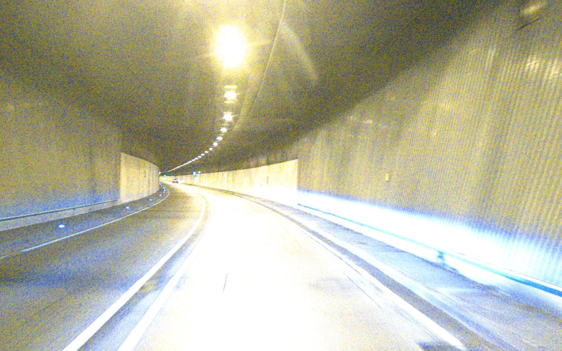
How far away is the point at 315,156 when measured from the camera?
89.0ft

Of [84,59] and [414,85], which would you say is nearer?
[414,85]

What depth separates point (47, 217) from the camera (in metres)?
18.4

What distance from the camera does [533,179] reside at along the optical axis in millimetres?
7220

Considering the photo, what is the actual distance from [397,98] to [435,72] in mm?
2834

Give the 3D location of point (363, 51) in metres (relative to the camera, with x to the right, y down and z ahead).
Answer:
(2.16, -3.10, 15.71)

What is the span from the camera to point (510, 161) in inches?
312

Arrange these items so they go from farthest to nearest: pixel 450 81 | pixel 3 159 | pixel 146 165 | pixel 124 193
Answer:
pixel 146 165, pixel 124 193, pixel 3 159, pixel 450 81

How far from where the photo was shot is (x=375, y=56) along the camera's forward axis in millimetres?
16424

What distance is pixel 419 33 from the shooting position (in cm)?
1244

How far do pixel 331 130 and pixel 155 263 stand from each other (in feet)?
43.9

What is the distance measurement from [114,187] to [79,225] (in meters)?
11.2

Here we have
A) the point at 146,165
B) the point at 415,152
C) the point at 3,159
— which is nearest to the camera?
the point at 415,152

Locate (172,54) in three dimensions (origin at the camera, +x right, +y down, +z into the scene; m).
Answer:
(-2.96, -3.14, 16.26)

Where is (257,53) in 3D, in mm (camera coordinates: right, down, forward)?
(-640, -3231, 16536)

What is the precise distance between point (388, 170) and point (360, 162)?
328cm

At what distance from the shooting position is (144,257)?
11994mm

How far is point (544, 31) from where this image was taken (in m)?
7.14

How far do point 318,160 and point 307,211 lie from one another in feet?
10.3

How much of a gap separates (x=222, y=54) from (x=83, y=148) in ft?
27.4

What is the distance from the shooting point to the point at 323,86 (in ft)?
71.1

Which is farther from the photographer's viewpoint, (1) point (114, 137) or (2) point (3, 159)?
(1) point (114, 137)

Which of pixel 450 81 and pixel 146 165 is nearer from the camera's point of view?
pixel 450 81
